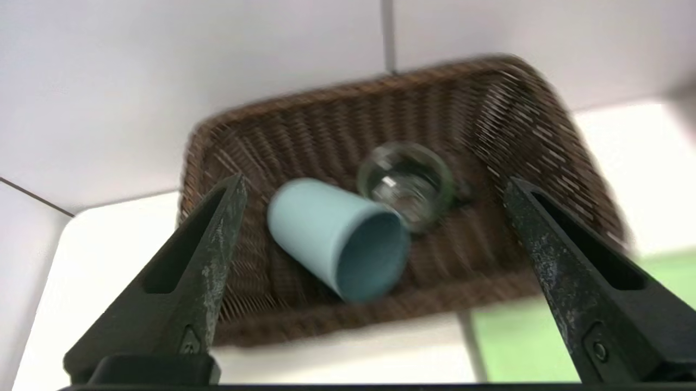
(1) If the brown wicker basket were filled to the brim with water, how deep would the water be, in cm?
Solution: 10.0
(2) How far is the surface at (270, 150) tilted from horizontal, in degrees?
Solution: 81
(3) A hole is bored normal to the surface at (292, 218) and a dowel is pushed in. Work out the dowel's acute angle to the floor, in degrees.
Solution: 53
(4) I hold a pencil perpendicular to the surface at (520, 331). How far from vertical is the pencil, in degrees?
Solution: 1
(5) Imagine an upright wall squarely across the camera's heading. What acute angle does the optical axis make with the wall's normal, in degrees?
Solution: 59
